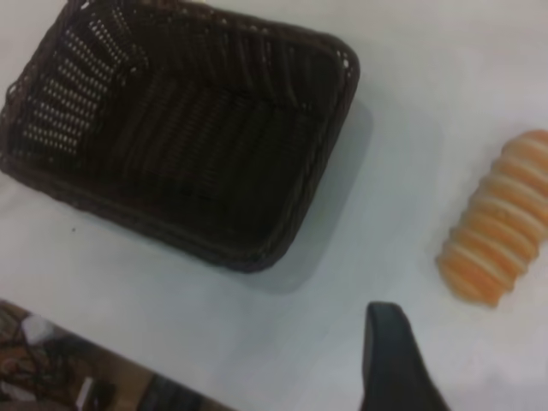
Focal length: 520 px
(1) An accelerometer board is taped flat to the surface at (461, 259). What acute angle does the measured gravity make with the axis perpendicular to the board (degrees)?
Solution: 27
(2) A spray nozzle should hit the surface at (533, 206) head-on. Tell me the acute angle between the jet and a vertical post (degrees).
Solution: 17
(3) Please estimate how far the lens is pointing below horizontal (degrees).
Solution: 65
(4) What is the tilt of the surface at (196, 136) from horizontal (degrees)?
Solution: 0
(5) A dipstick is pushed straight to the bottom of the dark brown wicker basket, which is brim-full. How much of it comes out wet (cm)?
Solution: 9.7
